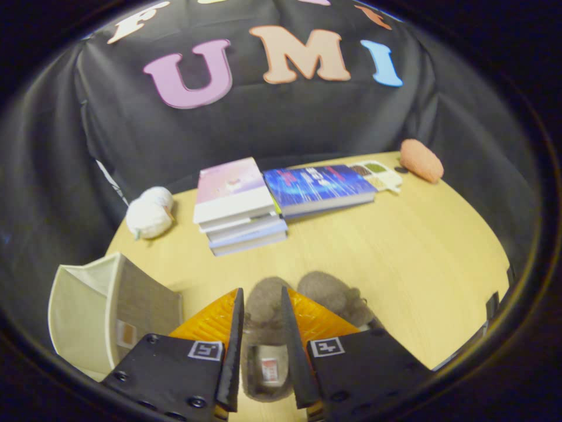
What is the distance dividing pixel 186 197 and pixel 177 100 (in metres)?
0.436

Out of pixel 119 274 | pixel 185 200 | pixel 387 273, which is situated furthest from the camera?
pixel 185 200

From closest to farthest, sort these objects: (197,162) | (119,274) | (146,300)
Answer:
(119,274)
(146,300)
(197,162)

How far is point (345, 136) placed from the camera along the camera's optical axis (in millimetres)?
757

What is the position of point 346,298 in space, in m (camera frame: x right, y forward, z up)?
(0.094, 0.230, -0.137)

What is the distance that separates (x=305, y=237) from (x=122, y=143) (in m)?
0.791

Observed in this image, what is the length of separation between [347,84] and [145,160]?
0.904 metres

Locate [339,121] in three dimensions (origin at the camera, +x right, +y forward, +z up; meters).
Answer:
(0.253, 0.702, 0.433)

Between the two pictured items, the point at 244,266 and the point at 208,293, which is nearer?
the point at 208,293

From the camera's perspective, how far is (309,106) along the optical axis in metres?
0.648

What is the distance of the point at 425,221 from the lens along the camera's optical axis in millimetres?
408

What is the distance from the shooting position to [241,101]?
594 millimetres

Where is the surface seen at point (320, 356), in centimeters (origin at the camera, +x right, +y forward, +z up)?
(1.8, 5.4, -6.6)

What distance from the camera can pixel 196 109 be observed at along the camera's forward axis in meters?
0.576

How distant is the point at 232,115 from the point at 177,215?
46.5 cm

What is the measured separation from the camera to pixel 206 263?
1.246 ft

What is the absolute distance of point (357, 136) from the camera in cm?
75.7

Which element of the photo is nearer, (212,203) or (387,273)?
(387,273)

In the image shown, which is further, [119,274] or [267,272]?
[267,272]

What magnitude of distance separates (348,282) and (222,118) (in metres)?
0.724

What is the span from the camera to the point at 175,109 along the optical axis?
544 millimetres

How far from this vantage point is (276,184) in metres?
0.478

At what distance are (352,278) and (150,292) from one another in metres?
0.346
